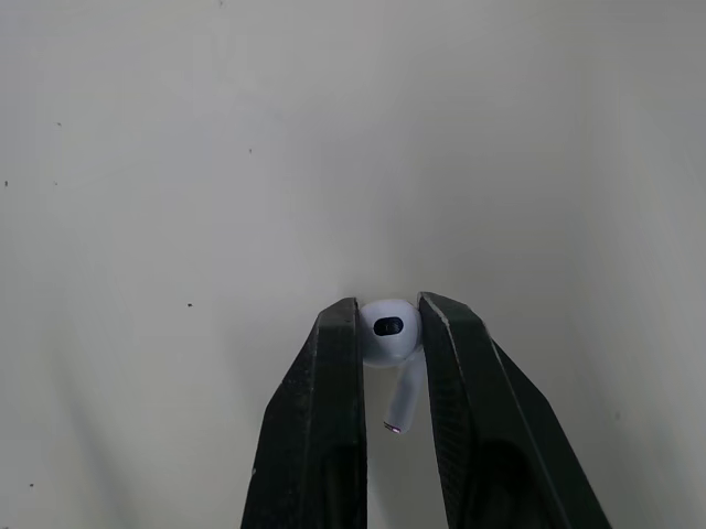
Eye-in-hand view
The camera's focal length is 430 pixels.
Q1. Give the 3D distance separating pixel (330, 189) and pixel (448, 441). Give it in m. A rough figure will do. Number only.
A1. 0.06

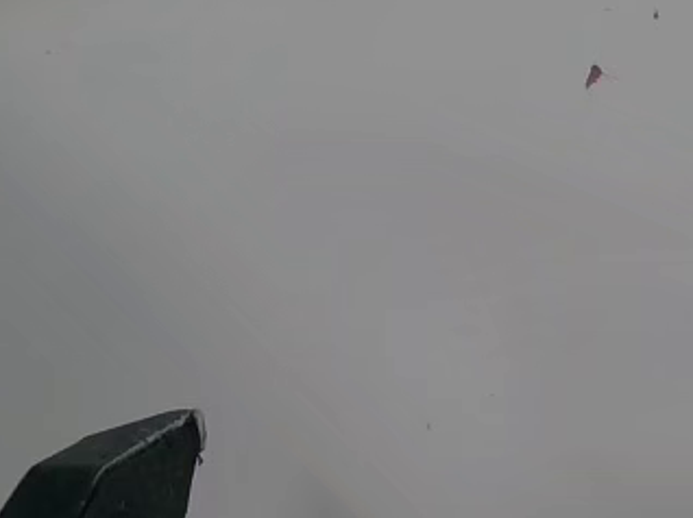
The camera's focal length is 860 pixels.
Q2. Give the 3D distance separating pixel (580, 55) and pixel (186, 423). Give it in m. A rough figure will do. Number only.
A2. 0.13

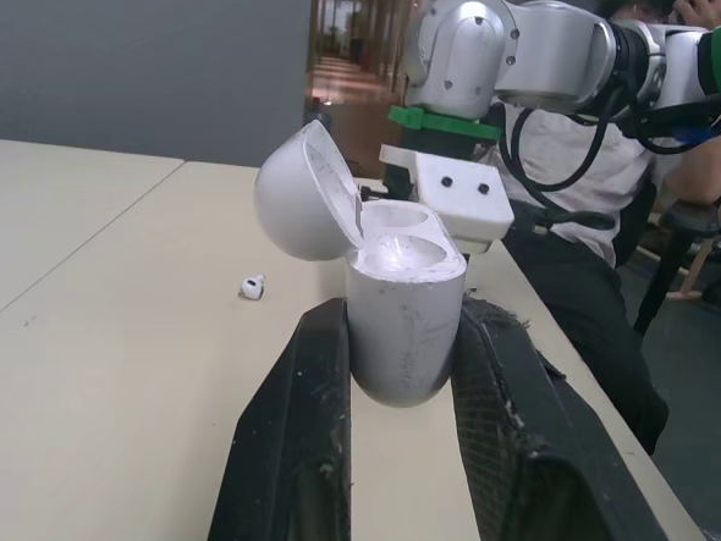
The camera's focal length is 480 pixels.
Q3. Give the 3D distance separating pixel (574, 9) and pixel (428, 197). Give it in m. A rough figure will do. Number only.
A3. 0.14

